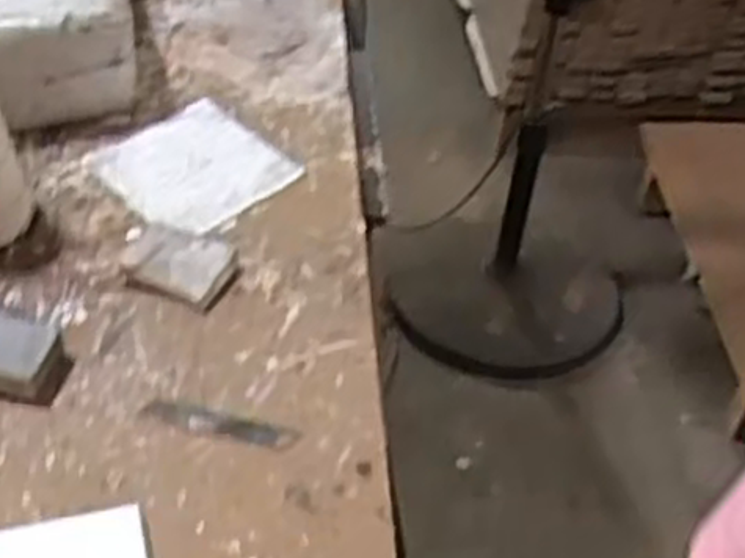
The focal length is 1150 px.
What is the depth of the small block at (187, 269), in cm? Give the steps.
Edges: (127, 243), (234, 282)
Physical size ≈ 7.8 cm
Apparent size = √((234 - 127)² + (282 - 243)²) = 114 px
Distance from the camera = focal length · physical size / apparent size = 1150 · 7.8 / 114 = 78.7 cm
